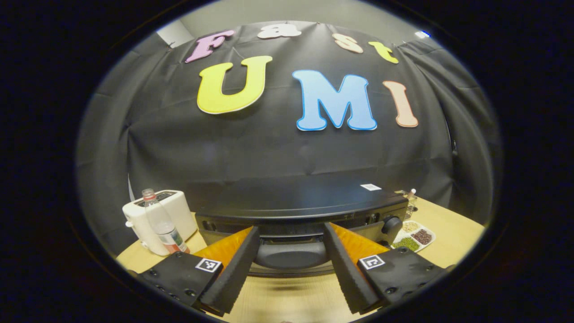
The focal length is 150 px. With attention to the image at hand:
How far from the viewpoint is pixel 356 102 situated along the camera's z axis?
1.727 ft

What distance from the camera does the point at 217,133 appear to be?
20.37 inches

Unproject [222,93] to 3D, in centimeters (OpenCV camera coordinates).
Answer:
(-27.9, -34.4, 50.3)

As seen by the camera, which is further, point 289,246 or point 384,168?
point 384,168

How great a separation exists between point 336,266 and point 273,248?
73 mm

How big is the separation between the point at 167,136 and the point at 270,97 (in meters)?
0.53

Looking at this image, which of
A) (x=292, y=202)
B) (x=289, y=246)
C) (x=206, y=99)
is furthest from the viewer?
(x=206, y=99)

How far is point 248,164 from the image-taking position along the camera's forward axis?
53.0 cm

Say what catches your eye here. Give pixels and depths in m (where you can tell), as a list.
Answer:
- small rack (409,202)
- white toaster (179,215): 0.332 m
- plastic bottle (159,222)
- black electric oven (296,197): 0.248 m
- wooden table (287,295)

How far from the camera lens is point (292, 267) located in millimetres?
115

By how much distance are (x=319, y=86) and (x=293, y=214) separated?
0.58 meters

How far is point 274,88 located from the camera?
0.52 metres

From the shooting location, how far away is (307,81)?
1.708 feet

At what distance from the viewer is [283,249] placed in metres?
0.13

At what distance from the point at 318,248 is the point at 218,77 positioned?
76.1 cm

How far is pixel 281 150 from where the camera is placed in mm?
530

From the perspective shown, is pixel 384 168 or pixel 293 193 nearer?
pixel 293 193

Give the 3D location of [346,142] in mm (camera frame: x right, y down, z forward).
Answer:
(238, -98, 530)
